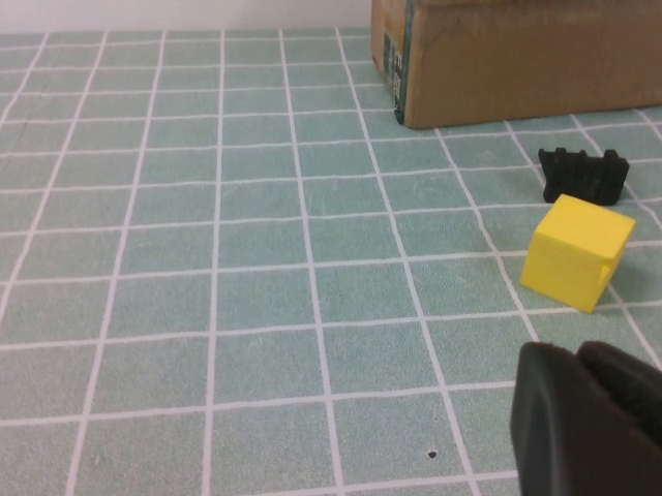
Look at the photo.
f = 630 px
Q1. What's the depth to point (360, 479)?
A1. 24.5 cm from the camera.

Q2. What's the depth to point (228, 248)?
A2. 34.5 cm from the camera.

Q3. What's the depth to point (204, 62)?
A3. 51.5 cm from the camera.

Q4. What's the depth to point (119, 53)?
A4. 52.4 cm from the camera.

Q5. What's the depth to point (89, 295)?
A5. 31.7 cm from the camera.

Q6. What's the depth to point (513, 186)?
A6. 39.0 cm from the camera.

